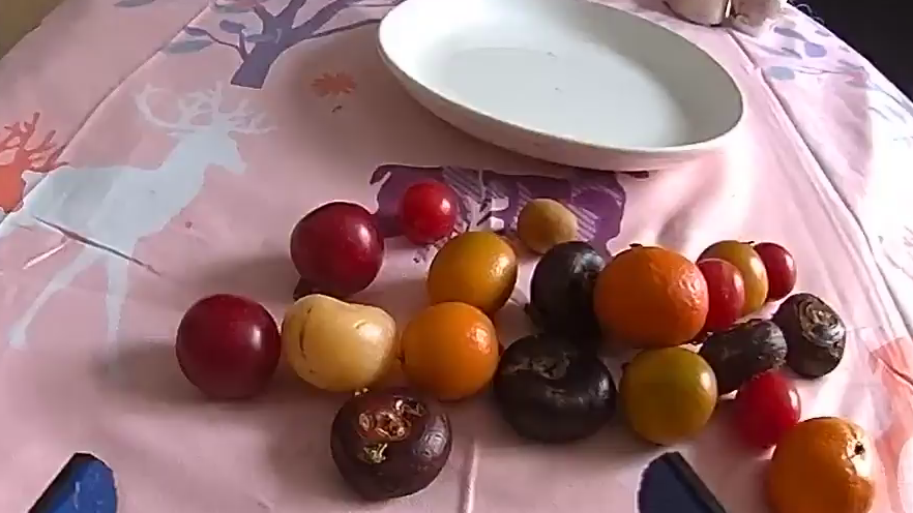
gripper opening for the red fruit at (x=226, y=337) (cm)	3.8
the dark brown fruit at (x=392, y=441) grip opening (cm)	4.0
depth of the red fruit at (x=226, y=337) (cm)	22.0
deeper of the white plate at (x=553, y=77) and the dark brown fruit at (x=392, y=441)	white plate
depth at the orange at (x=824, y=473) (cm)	17.2
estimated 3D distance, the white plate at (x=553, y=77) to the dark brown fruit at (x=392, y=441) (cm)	32.0
